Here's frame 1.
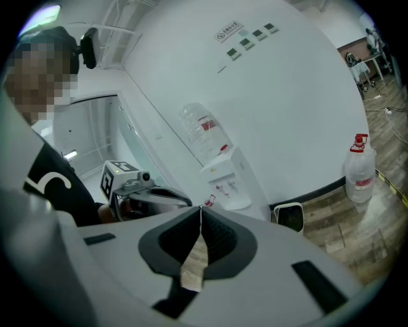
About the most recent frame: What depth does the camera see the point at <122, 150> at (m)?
~2.019m.
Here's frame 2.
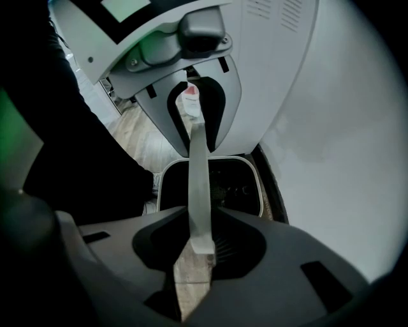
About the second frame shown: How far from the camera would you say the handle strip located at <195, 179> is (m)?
~0.099m.
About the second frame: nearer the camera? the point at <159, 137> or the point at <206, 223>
The point at <206, 223>.
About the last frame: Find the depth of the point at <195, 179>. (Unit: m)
~0.099m.
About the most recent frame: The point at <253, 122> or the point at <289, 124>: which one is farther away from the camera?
The point at <253, 122>.
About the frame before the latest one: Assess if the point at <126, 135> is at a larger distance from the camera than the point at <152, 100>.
Yes.
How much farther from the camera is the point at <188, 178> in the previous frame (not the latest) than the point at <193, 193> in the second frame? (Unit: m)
1.116m.
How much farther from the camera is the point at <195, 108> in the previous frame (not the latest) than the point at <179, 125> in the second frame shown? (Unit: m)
0.555m.
